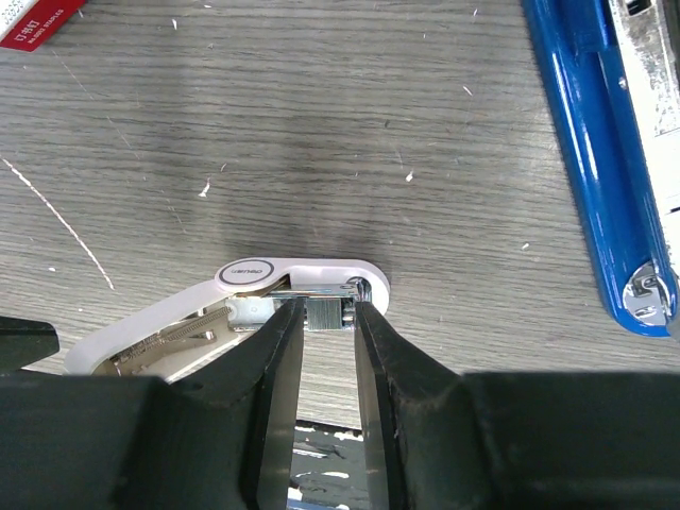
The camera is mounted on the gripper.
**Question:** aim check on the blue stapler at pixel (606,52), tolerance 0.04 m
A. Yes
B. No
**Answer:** B. No

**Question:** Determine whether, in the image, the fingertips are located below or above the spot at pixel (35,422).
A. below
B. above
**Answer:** B. above

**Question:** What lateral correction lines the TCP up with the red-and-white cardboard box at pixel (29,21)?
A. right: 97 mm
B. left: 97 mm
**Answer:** B. left: 97 mm

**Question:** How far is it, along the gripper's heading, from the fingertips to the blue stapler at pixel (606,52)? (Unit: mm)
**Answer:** 24 mm

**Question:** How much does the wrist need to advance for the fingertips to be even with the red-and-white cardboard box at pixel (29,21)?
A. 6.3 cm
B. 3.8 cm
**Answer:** A. 6.3 cm

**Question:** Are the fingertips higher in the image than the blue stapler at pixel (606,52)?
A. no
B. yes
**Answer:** A. no

